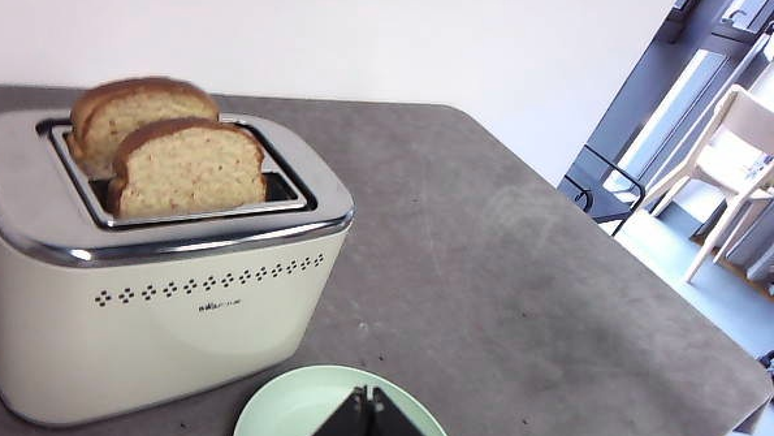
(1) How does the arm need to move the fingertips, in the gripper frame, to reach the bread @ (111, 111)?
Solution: 167 millimetres to the left, then 44 millimetres up, then 289 millimetres forward
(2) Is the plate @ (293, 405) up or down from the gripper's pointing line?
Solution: Down
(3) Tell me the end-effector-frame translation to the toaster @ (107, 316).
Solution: 161 millimetres to the left, then 73 millimetres down, then 223 millimetres forward
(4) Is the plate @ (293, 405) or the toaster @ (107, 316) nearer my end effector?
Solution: The toaster
